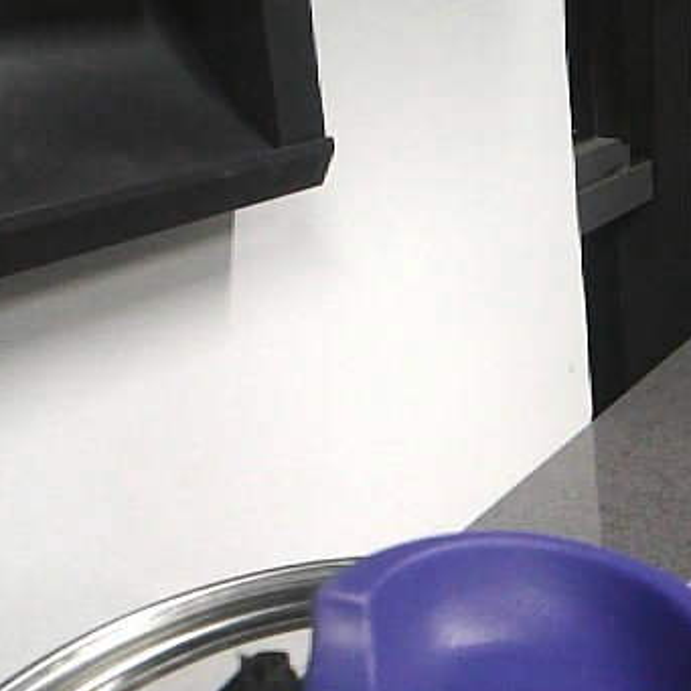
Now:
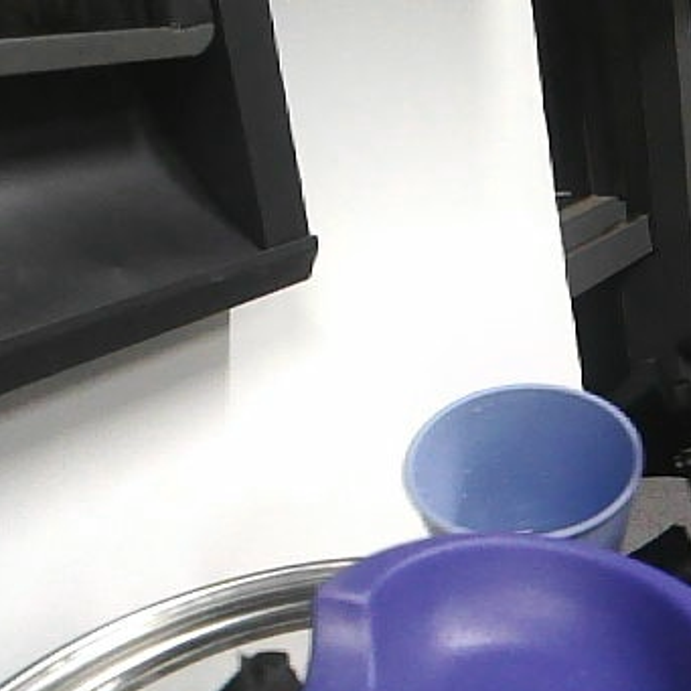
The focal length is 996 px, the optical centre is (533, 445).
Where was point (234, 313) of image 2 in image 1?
[239, 216]
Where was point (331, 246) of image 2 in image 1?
[345, 154]
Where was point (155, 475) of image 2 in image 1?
[150, 383]
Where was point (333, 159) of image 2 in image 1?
[348, 61]
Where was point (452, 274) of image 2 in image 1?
[463, 198]
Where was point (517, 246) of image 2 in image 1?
[530, 174]
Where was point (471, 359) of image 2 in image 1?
[476, 289]
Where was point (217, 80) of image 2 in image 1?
out of view
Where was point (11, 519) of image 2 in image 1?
out of view
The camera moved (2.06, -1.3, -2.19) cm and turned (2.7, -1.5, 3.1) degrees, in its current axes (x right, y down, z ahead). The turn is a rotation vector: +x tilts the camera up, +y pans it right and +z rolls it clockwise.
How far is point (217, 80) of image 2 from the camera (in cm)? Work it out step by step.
Match in image 1: out of view, so can't triangulate
Depth: about 47.7 cm
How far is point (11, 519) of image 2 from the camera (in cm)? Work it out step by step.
Match in image 1: out of view, so can't triangulate
Depth: about 47.3 cm
